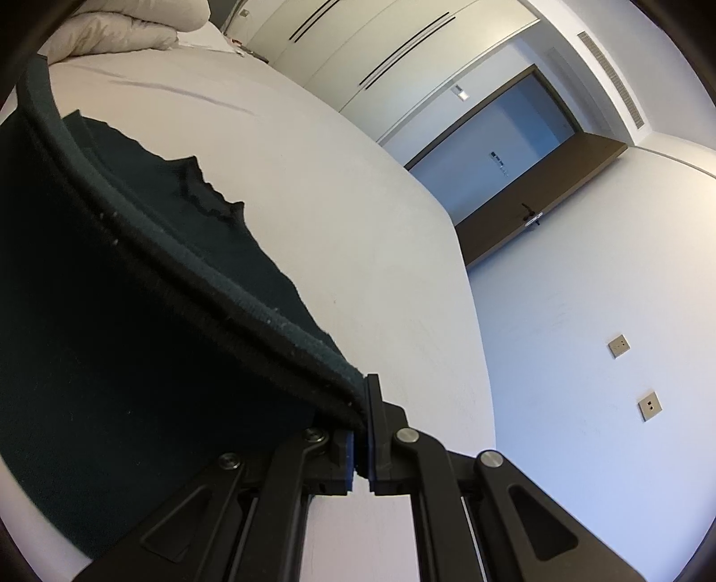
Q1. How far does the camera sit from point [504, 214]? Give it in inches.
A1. 81.3

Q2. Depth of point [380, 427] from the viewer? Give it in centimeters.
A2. 8.6

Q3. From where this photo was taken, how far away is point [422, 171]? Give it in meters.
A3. 2.937

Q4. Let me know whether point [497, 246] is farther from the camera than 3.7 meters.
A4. no

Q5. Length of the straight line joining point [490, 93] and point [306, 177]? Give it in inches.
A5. 98.3

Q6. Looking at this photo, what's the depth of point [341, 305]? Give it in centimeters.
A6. 30.2

